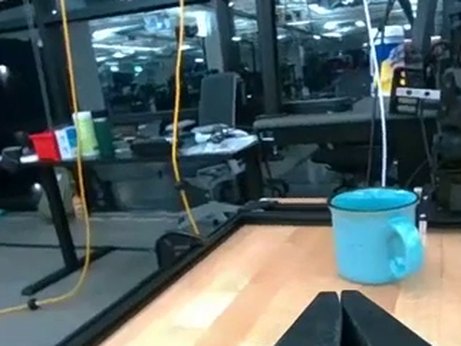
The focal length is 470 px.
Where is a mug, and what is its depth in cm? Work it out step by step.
Position in the image: (375, 233)
Endpoints: (335, 239), (418, 232)
Size in pixels = √((418 - 335)² + (239 - 232)²) = 83 px
Real size ≈ 9.7 cm
Depth = focal length × real size / size in pixels = 470 × 9.7 / 83 = 54.9 cm
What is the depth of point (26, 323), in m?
2.252
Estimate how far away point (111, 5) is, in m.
3.555
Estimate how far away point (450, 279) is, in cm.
55.6
